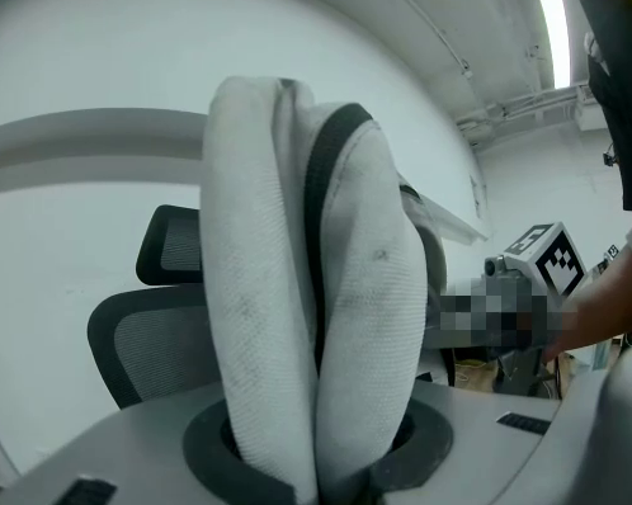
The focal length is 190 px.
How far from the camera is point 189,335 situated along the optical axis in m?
0.313

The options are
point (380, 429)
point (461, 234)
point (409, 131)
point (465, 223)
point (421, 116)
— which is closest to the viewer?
point (380, 429)

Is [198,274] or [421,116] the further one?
[421,116]

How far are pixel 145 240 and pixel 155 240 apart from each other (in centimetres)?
2.2

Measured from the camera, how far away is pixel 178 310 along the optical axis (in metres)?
0.310

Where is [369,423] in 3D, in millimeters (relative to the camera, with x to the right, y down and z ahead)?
(20, 60, 52)

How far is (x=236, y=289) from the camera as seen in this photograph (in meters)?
0.053

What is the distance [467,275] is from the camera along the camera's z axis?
1856 mm

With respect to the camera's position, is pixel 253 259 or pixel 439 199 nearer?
pixel 253 259

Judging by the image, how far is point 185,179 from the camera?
1.721 feet

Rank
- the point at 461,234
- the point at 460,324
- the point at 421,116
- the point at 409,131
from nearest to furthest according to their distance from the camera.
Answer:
1. the point at 460,324
2. the point at 409,131
3. the point at 421,116
4. the point at 461,234

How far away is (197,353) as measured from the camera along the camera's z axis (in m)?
0.313

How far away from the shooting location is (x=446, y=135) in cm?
156.9

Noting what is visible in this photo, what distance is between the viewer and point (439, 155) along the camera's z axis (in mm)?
1313

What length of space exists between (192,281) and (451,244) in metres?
1.981

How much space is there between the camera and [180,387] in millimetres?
257

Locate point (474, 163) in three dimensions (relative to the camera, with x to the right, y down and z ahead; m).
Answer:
(2.303, -1.368, 2.278)

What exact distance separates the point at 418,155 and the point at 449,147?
951 millimetres

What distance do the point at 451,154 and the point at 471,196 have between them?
615 millimetres

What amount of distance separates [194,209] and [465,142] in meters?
3.250

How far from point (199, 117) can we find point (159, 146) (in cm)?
19.1

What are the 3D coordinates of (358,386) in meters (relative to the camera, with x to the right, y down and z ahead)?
(0.015, 0.044, 0.054)
